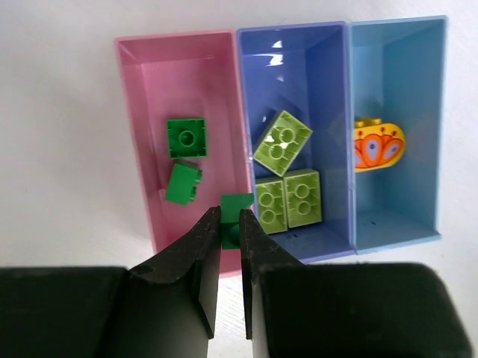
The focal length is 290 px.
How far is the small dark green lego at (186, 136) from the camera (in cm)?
23.8
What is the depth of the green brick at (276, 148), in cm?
24.4
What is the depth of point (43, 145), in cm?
24.5
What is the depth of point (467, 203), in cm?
31.9
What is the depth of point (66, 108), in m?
0.24
